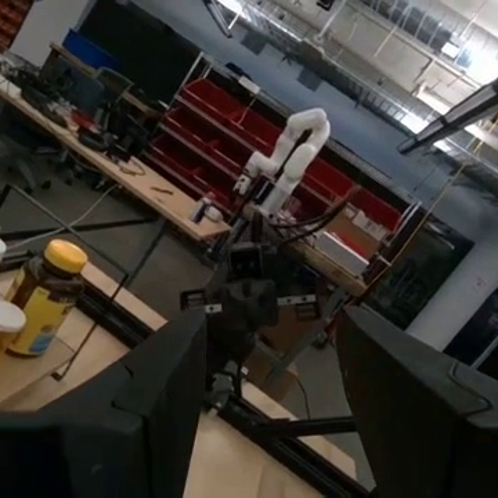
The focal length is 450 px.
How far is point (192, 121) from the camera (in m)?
4.454
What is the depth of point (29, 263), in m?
0.513
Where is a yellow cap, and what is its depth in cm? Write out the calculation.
Location: (64, 255)
Edges: (46, 246), (83, 265)
Size in the image = sqrt((83 - 46)**2 + (265 - 246)**2) = 42 px
Physical size ~ 4.6 cm
Depth = focal length * physical size / size in the image = 450 * 4.6 / 42 = 49.3 cm
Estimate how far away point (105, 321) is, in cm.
78.8
